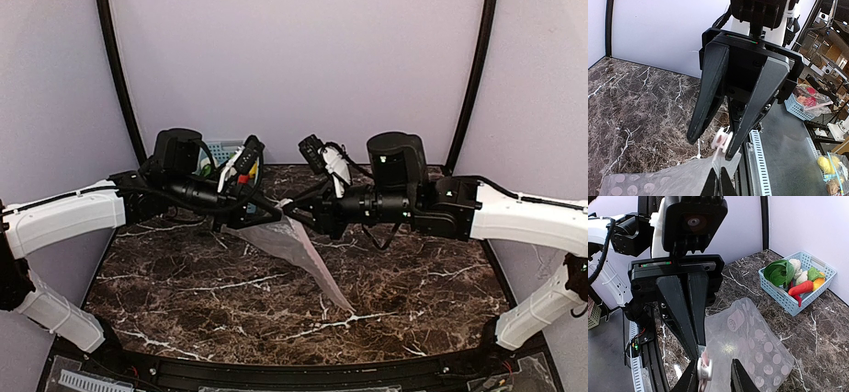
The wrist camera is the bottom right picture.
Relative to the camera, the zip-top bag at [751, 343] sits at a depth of 398 mm.
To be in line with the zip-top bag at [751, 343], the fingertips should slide 110 mm right.
